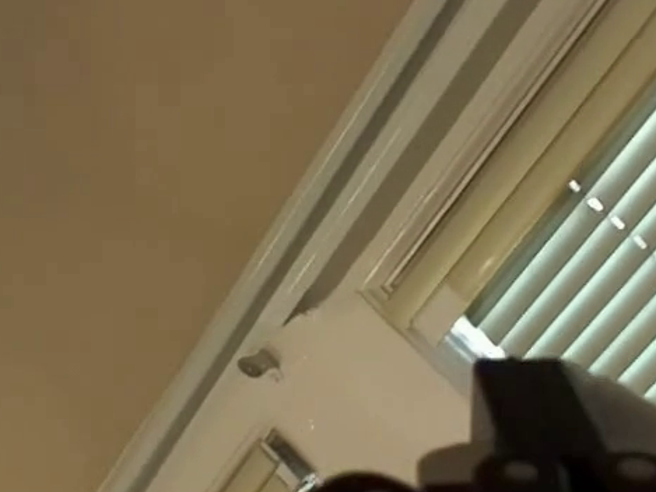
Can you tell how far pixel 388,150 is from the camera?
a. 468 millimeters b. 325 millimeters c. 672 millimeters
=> c
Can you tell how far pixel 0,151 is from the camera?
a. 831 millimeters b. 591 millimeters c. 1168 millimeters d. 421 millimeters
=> a
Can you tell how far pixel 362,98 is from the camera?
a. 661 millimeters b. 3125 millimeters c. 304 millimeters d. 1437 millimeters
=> a
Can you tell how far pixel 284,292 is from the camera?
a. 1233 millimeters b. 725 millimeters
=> b
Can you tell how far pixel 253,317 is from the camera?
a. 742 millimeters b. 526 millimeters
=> a
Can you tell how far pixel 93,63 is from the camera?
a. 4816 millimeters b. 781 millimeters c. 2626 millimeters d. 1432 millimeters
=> b
